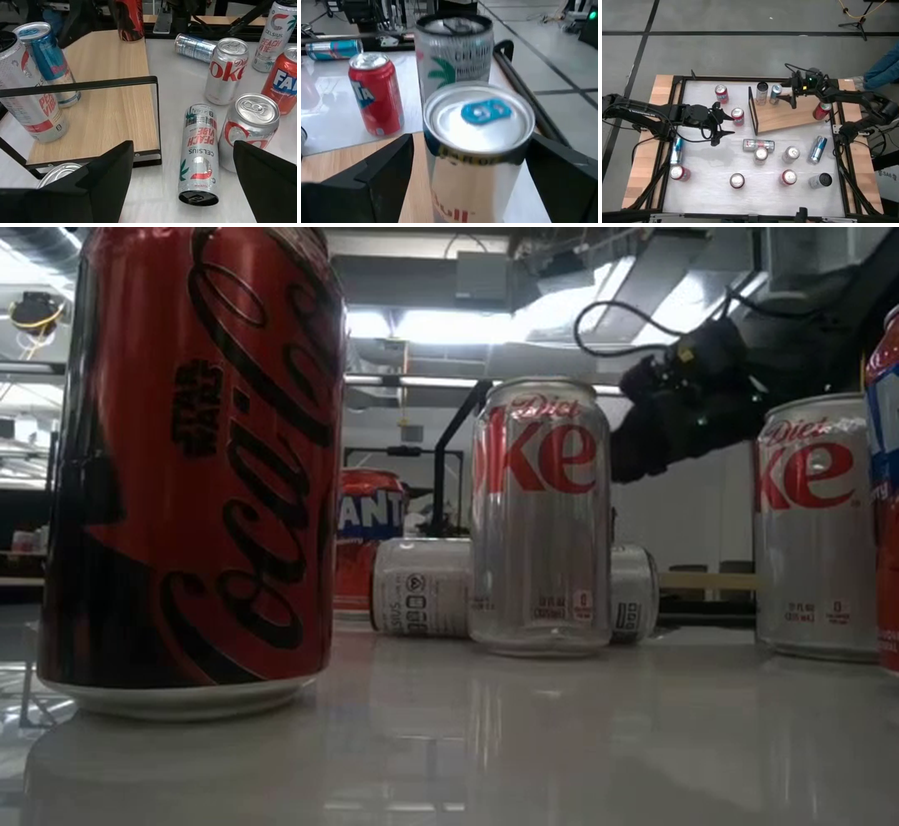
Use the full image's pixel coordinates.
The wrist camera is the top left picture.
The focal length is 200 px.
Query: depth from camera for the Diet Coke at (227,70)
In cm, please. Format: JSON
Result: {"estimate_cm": 34.5}
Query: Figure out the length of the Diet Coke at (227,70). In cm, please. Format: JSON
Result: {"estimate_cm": 12.8}
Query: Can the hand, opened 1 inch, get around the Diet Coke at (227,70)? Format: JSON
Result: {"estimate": false}
